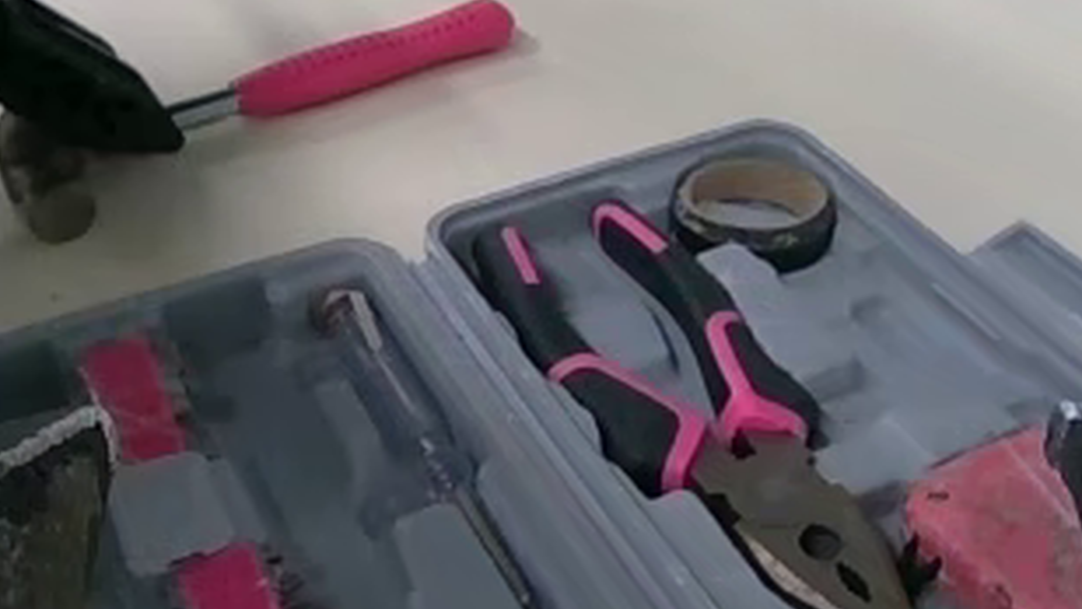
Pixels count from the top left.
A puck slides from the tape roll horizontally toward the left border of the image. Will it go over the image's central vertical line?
Yes
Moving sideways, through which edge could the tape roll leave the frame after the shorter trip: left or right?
Right
